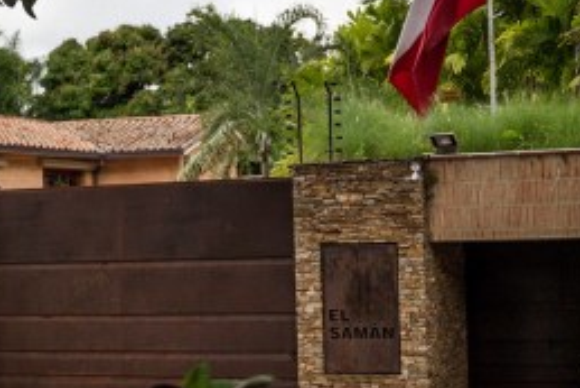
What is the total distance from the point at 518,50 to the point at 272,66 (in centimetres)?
562

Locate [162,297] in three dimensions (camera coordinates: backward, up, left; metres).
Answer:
(-14.31, -1.07, 1.32)

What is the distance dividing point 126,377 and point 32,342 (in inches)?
46.4

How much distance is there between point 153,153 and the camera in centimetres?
3497

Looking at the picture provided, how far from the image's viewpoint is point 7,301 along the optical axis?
14908mm

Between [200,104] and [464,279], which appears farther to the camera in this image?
[200,104]

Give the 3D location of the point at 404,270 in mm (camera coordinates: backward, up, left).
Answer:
(-13195, -721, -1081)

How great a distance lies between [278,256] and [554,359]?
2.96m

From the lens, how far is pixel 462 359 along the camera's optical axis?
1412cm

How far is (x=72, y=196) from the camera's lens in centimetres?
1470

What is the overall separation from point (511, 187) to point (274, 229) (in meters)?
2.39

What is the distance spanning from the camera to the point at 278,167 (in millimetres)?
18489

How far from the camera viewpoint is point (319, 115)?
47.5ft

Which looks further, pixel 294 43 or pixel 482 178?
pixel 294 43

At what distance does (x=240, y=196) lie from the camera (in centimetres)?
1399

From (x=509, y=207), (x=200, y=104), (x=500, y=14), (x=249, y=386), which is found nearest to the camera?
(x=249, y=386)

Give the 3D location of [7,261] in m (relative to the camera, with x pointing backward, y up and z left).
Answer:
(-14.92, -0.73, 3.06)

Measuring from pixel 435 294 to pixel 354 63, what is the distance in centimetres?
1444

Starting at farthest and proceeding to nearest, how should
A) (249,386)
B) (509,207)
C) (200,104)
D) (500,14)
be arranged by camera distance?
(200,104), (500,14), (509,207), (249,386)

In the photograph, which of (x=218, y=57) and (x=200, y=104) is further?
(x=200, y=104)

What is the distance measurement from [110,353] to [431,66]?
14.9ft

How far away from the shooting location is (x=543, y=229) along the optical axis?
13.2 metres

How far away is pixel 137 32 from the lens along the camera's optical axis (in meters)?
46.1
